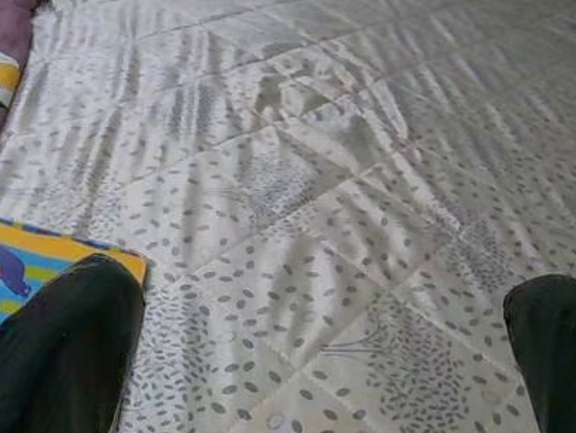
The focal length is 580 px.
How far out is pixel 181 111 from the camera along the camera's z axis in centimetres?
52.9

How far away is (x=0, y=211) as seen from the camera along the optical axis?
15.30 inches

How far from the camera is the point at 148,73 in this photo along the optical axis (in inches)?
22.39

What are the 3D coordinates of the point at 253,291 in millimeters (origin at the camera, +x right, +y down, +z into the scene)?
(-22, 50, 377)

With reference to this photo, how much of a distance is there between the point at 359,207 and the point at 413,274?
0.251 ft

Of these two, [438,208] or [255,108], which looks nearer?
[438,208]

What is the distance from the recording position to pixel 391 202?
48.5cm

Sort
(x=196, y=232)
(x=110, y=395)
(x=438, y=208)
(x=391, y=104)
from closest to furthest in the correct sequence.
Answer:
(x=110, y=395) < (x=196, y=232) < (x=438, y=208) < (x=391, y=104)

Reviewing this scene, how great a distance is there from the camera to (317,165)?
504 millimetres

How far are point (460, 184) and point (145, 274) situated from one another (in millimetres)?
302

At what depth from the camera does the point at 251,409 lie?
311mm

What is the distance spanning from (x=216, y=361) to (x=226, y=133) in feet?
0.80

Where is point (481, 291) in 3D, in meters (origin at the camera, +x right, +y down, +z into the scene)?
(0.142, 0.055, 0.423)

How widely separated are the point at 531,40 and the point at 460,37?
0.478ft

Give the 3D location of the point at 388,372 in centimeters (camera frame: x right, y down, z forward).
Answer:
(6.2, 9.5, 34.7)

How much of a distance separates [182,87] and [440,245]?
0.933 ft

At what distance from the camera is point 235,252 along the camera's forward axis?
1.316 ft

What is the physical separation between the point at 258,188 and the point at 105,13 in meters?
0.33

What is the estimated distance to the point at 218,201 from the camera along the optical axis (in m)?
0.44

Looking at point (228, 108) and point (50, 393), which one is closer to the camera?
point (50, 393)

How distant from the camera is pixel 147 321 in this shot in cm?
34.4

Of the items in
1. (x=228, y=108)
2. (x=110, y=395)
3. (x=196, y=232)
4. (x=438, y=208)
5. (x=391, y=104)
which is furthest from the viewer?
(x=391, y=104)

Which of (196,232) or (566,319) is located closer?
(566,319)
